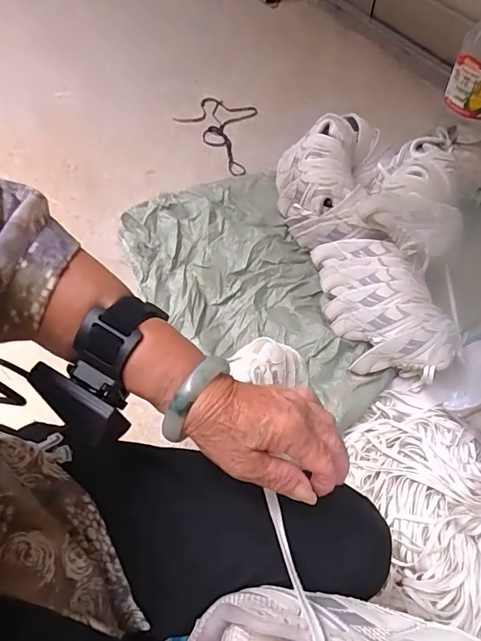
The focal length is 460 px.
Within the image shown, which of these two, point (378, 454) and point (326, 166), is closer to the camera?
point (378, 454)

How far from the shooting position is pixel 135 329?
30.6 centimetres

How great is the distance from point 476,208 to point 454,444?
0.735 meters

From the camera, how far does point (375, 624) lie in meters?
0.290

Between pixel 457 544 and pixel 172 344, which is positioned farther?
pixel 457 544

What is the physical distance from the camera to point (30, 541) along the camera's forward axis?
0.909 ft

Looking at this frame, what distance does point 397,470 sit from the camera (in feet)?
2.259

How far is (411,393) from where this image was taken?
867 mm

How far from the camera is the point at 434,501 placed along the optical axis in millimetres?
650

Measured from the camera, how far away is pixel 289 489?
0.965 feet

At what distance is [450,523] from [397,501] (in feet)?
0.267

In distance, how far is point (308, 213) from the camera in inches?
42.20

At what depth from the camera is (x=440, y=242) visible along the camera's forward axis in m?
0.886

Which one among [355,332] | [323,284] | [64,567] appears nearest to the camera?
[64,567]

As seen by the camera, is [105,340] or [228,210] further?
[228,210]

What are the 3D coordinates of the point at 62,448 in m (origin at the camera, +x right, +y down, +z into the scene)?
(-0.136, 0.103, 0.364)

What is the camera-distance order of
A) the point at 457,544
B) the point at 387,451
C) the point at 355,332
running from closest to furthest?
the point at 457,544, the point at 387,451, the point at 355,332

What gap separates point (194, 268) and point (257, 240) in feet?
0.510

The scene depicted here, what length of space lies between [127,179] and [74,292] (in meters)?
1.157

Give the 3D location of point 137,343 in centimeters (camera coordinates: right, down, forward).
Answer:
(-6.4, 1.8, 30.4)

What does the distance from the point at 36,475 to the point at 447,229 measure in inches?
31.96

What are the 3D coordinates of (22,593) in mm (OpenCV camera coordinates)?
(-119, 153, 249)

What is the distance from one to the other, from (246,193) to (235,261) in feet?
0.919
